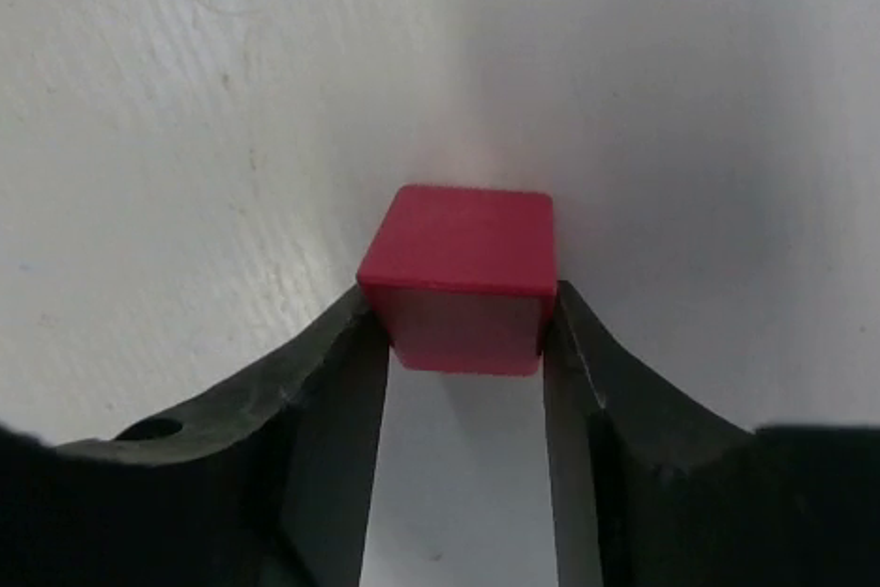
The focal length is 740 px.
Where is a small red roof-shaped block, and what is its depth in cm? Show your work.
Position in the image: (457, 245)
Edge pixels: (357, 274), (556, 286)
Apparent span = √((556 − 357)² + (286 − 274)²) = 199 px
Actual span ≈ 3.3 cm
Depth = focal length × actual span ÷ apparent span = 740 × 3.3 ÷ 199 = 12.3 cm
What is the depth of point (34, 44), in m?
0.139
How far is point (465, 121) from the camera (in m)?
0.139
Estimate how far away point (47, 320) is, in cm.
16.1
